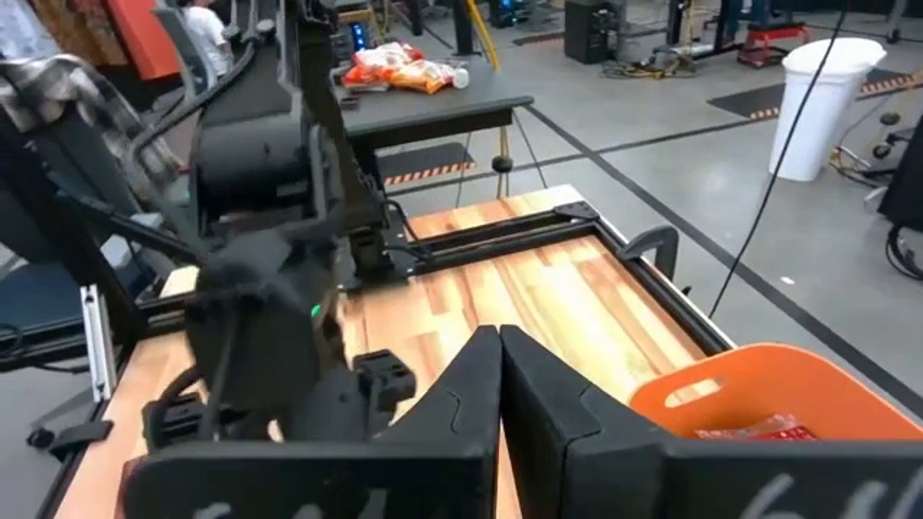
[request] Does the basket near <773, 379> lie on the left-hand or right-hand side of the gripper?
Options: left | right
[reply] right
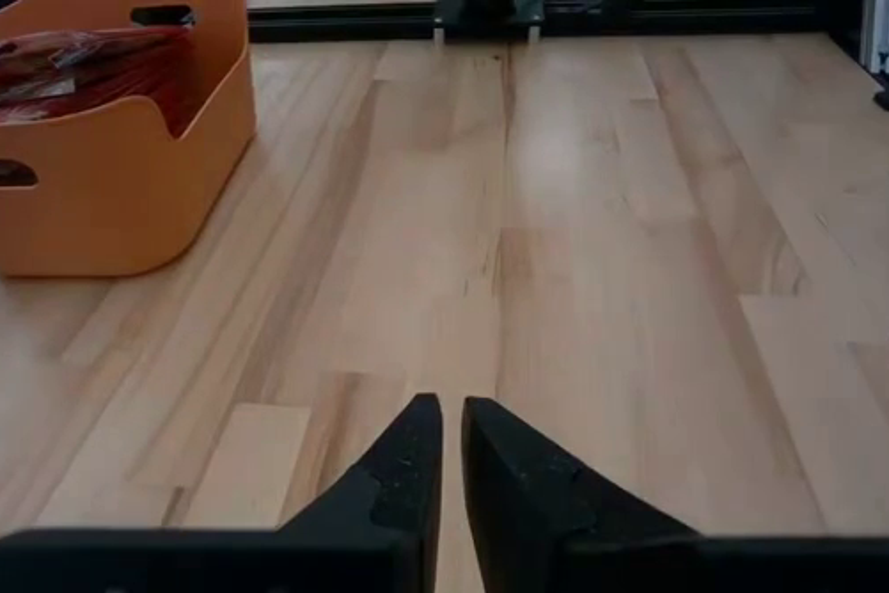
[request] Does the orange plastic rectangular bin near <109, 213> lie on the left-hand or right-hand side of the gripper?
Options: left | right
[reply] left
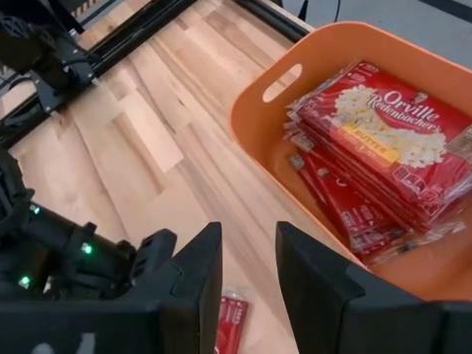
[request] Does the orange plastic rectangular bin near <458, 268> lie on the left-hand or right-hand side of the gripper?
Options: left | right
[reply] right
